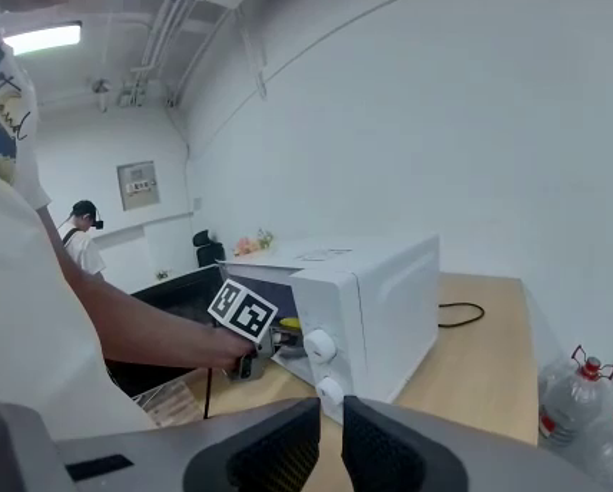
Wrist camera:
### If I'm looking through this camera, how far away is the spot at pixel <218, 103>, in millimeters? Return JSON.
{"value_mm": 1976}

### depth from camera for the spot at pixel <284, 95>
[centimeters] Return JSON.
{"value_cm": 135.7}

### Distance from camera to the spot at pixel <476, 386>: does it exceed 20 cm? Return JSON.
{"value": true}

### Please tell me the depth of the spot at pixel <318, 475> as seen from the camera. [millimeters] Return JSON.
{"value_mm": 190}

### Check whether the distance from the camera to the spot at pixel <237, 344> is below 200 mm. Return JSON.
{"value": false}

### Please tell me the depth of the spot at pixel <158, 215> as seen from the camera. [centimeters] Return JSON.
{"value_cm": 254.1}

